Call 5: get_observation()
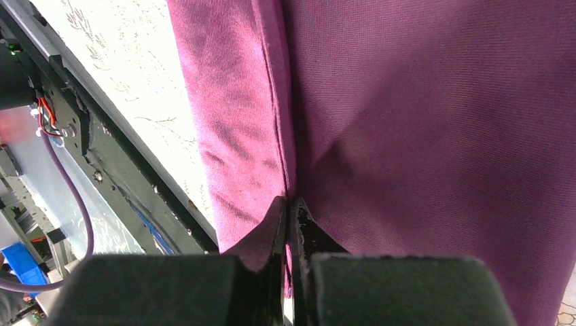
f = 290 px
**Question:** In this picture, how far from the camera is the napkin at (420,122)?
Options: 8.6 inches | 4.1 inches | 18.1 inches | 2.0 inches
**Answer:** 4.1 inches

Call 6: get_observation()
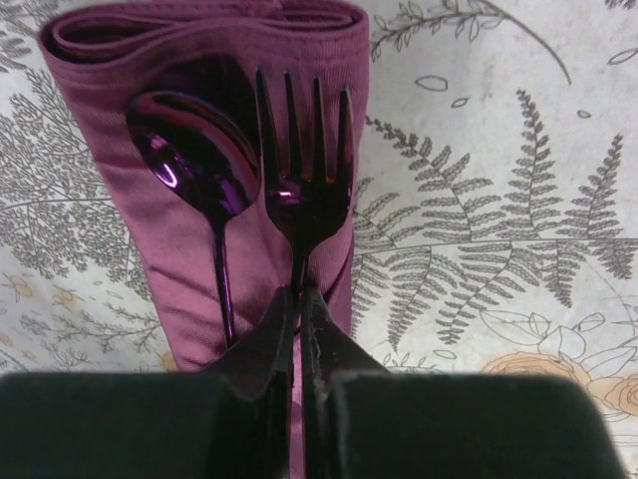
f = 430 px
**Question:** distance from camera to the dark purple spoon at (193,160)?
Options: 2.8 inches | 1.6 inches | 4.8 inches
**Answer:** 4.8 inches

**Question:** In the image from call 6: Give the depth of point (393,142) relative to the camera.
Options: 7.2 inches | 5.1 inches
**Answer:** 5.1 inches

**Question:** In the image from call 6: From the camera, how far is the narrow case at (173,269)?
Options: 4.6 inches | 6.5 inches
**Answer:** 6.5 inches

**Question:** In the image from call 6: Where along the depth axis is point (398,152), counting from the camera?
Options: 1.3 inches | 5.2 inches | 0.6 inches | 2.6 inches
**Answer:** 5.2 inches

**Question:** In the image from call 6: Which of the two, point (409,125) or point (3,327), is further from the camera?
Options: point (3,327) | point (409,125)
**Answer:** point (3,327)

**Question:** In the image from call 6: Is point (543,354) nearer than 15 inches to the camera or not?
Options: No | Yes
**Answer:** Yes

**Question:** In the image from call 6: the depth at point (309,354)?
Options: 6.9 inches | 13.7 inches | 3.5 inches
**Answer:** 3.5 inches

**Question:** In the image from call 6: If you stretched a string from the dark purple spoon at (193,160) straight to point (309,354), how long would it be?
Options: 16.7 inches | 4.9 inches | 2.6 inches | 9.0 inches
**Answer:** 2.6 inches

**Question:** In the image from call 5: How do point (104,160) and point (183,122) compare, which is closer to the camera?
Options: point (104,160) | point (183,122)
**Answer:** point (183,122)

